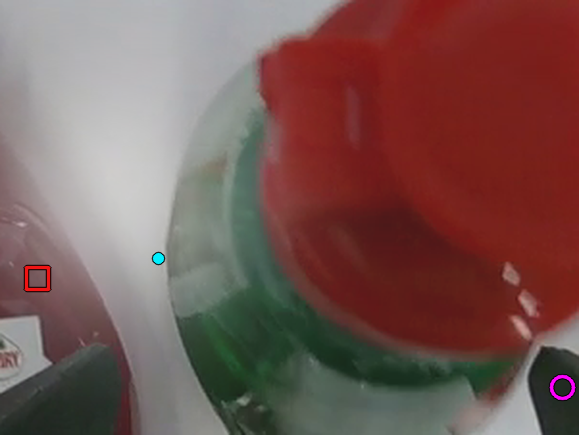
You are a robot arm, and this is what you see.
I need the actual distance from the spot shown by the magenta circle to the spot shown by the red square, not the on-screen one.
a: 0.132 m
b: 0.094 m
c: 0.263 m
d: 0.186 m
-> a
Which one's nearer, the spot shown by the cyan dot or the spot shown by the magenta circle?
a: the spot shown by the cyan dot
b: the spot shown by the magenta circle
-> b
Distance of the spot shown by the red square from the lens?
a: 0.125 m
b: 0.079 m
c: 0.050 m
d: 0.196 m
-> d
